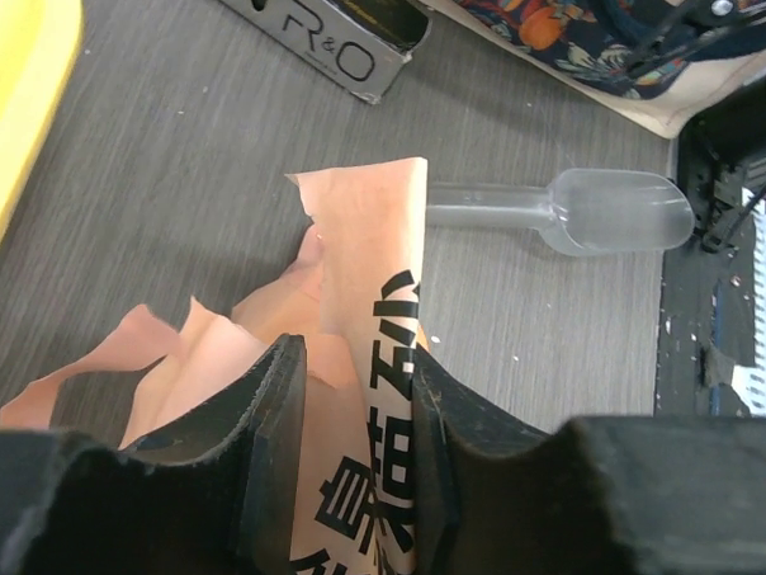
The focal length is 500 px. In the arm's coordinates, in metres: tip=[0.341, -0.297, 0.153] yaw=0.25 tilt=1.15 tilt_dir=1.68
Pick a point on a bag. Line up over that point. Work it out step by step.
Bag: pixel (657, 48)
Spot straight below the gripper: (350, 348)
Gap right in the image ~ 0.187 m
Gap up in the image ~ 0.178 m
Image right, in the arm's axes = (cos(yaw), sin(yaw)) = (cos(0.25), sin(0.25)) = (0.969, 0.247)
Image up, in the arm's axes = (-sin(yaw), cos(yaw)) = (-0.247, 0.969)
Move = gap right * image right + gap up * image up = 0.187 * (0.969, 0.247) + 0.178 * (-0.247, 0.969) = (0.137, 0.219) m
Goal = tip + move = (0.341, -0.297) + (0.137, 0.219) = (0.478, -0.078) m
Length of the move = sqrt(0.137**2 + 0.219**2) = 0.258 m
Already lined up (within 0.02 m)? 0.258 >= 0.02, so no
